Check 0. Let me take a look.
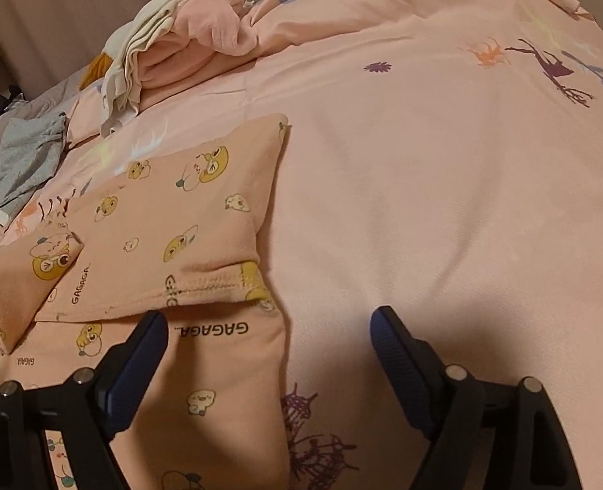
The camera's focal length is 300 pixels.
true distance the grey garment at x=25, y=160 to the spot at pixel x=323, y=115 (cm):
56.8
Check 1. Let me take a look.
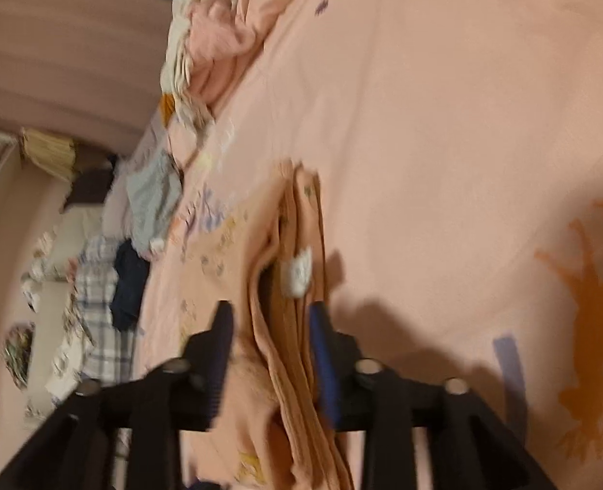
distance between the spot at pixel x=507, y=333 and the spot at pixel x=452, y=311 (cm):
2.5
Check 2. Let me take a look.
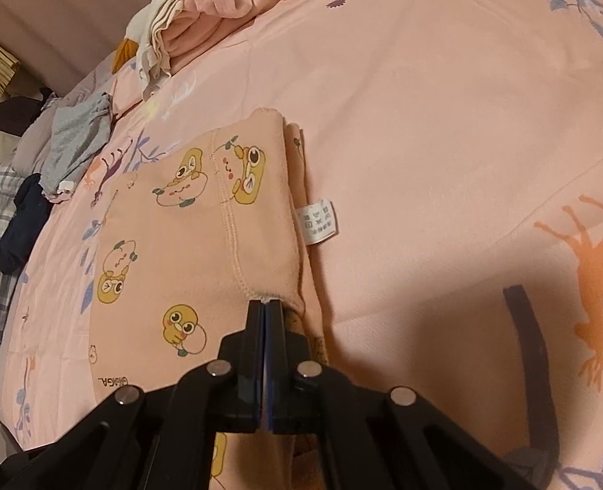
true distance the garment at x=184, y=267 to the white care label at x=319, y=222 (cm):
7.5
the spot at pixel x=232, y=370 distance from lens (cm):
7.7
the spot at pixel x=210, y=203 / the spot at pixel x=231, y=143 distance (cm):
4.0
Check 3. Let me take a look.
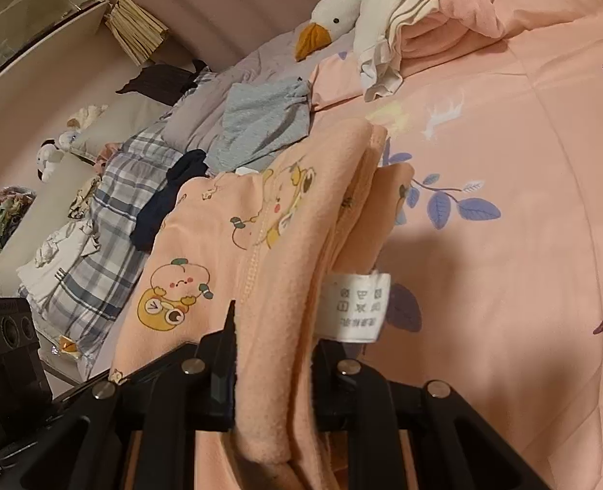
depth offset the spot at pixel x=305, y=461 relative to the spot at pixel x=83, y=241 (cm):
-60.9
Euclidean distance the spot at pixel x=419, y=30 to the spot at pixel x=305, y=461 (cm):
48.9
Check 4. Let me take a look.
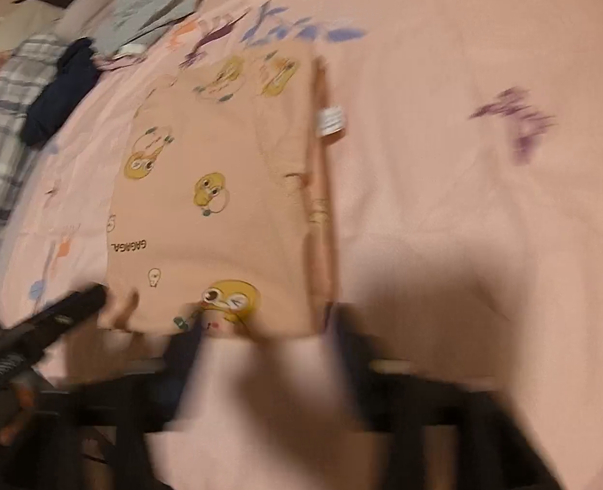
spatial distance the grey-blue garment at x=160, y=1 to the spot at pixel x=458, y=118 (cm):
60.1
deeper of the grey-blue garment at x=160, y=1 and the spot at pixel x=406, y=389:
grey-blue garment at x=160, y=1
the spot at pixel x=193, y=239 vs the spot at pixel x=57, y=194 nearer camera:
spot at pixel x=193, y=239
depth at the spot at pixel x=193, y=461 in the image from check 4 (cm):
13.2
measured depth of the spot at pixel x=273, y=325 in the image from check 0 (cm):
10.9
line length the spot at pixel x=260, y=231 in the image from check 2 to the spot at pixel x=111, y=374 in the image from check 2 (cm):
13.4
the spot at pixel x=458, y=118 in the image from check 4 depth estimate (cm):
14.1
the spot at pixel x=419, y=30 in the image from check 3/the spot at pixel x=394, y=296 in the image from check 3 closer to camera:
spot at pixel x=394, y=296 in the image from check 3
